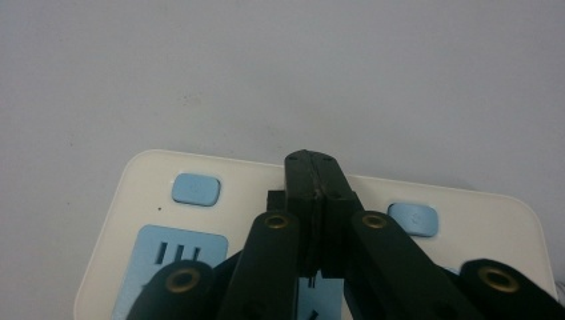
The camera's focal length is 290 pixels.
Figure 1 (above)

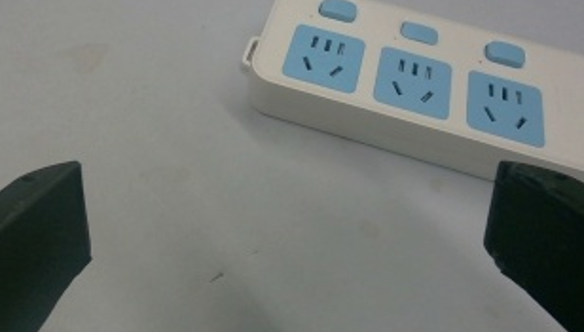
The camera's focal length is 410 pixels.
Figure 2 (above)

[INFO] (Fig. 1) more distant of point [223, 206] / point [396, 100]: point [396, 100]
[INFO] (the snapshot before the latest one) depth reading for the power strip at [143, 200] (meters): 0.113
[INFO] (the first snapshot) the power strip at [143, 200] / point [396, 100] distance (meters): 0.142
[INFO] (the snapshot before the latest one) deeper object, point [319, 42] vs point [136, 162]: point [319, 42]
